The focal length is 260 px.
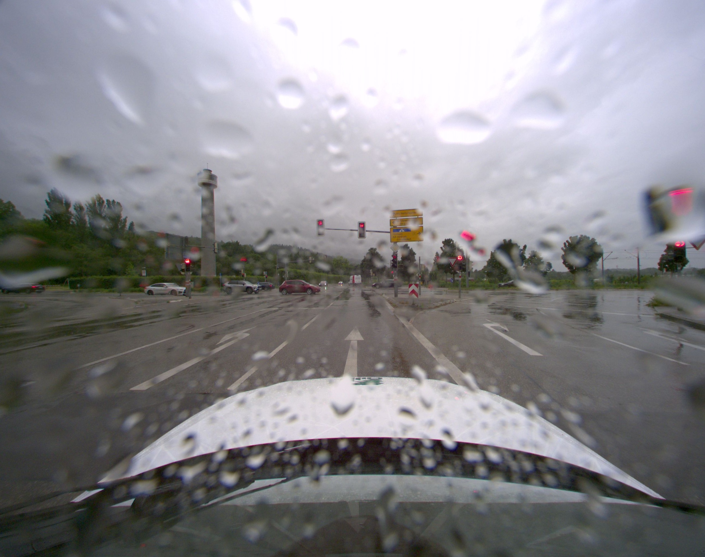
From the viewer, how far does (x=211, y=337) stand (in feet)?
22.9

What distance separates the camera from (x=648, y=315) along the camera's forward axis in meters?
11.5

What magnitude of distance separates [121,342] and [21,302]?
86.3 feet

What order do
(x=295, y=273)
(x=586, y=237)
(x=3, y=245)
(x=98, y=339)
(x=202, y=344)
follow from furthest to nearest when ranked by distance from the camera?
(x=295, y=273) > (x=586, y=237) > (x=3, y=245) > (x=98, y=339) > (x=202, y=344)

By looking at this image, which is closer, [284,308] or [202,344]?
[202,344]

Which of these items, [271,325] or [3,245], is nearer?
[271,325]

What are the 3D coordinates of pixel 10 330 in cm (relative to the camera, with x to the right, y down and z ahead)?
(-1216, 186, 925)

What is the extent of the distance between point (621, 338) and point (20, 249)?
303ft

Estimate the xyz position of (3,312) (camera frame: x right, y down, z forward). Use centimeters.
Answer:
(-1941, 190, 1447)

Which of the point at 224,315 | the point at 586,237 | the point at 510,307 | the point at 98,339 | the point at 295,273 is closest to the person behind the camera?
the point at 98,339

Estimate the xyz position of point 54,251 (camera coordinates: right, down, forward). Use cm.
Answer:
(-9163, -751, 7974)

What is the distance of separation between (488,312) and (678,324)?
19.6 feet

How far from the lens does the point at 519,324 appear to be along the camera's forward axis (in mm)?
8799

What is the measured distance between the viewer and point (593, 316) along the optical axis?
10818 millimetres

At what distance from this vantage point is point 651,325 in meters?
8.85

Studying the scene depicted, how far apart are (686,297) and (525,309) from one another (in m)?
11.4

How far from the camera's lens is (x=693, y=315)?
10.4 m

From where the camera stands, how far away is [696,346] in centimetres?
610

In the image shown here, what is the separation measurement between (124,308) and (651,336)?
23.7m

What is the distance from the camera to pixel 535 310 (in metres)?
12.6

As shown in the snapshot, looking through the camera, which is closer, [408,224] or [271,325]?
[271,325]

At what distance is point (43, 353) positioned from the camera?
592 centimetres

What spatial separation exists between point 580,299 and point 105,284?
240 ft
